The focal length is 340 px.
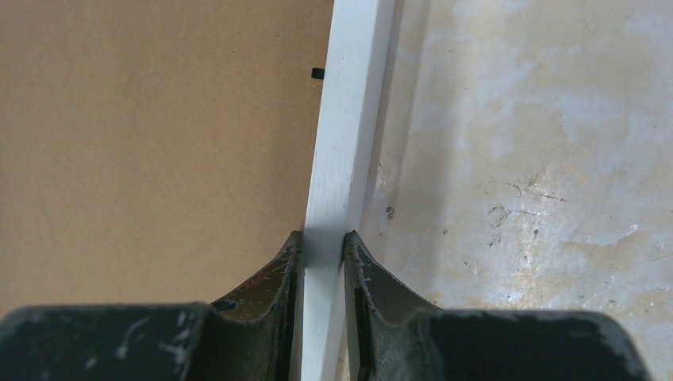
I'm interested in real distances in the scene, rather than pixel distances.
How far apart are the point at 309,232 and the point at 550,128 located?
104mm

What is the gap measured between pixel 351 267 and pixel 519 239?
0.262 feet

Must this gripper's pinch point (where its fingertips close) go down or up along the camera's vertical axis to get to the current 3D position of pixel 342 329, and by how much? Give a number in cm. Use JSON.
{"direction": "down", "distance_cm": 4.4}

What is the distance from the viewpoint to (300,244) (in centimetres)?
12.8

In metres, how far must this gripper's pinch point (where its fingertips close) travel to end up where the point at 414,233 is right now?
0.04

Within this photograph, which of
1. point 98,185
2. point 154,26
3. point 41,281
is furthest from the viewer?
point 41,281

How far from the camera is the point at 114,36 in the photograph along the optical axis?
0.558 ft

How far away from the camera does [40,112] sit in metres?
0.19

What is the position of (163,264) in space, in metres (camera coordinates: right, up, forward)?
(-0.092, -0.038, 0.180)

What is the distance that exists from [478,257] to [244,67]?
0.13 metres

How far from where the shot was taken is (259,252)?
0.16m

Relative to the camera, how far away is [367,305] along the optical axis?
7.6 centimetres

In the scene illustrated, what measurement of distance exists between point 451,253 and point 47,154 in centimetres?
22.7

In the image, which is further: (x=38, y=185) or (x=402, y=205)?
(x=38, y=185)

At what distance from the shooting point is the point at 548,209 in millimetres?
137

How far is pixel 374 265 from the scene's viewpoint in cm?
10.5

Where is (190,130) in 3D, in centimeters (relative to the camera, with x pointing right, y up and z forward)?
(-7.1, 3.0, 16.5)

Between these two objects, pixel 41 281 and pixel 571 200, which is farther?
pixel 41 281

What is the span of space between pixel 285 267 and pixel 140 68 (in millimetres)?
135

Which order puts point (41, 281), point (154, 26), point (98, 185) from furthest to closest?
point (41, 281)
point (98, 185)
point (154, 26)

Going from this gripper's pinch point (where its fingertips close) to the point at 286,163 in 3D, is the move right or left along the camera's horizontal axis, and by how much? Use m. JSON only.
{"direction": "left", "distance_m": 0.019}

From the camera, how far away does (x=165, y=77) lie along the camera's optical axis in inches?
6.48

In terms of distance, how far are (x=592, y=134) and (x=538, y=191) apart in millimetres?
28

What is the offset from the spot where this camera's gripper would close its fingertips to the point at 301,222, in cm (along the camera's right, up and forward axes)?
(-1.2, 0.7, 0.8)

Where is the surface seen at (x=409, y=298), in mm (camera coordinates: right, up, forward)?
(17, -25, 80)

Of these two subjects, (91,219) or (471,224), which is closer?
(471,224)

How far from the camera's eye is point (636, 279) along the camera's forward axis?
5.13 inches
